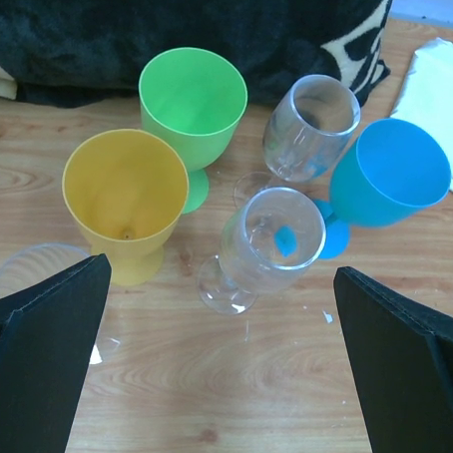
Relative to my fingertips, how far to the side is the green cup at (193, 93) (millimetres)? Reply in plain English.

I need to move sideways to line up with the green cup at (193, 93), and the move is 31 mm to the left.

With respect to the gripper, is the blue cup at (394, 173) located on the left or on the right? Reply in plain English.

To center on the blue cup at (394, 173), the arm must translate right.

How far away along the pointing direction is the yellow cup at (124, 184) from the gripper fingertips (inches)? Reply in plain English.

Measured along the approach axis, the fingertips are short of the yellow cup at (124, 184) by 5.9 in.

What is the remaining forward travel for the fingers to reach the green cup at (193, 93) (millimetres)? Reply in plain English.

The along-axis distance from the fingertips to the green cup at (193, 93) works out to 233 mm.

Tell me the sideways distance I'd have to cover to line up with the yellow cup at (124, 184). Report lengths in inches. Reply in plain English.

The TCP must translate sideways to align with the yellow cup at (124, 184), by 3.4 in to the left.

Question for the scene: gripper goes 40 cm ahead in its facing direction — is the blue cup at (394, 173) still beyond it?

no

